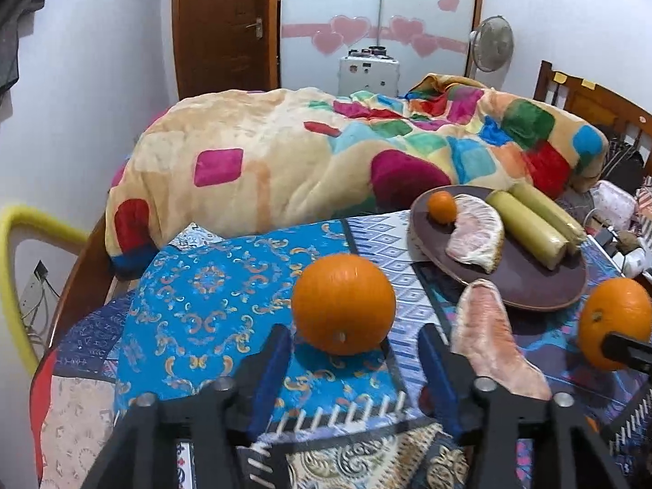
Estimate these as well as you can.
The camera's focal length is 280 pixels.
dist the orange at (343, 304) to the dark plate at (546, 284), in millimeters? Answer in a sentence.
The direct distance between the orange at (343, 304) and the dark plate at (546, 284) works out to 198 mm.
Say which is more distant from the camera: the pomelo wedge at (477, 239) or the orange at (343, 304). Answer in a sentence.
Comparing how far the pomelo wedge at (477, 239) and the orange at (343, 304) are from the camera, the farther is the pomelo wedge.
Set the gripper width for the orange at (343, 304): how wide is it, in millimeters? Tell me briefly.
Measured across, the orange at (343, 304) comes to 58 mm.
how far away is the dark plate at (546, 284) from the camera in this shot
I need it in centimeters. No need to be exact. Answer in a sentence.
In camera coordinates, the dark plate at (546, 284) has a depth of 22 cm.
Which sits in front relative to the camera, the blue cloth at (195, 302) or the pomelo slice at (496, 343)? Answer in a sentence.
Of the pomelo slice at (496, 343) and the blue cloth at (195, 302), the one nearer the lens is the pomelo slice.
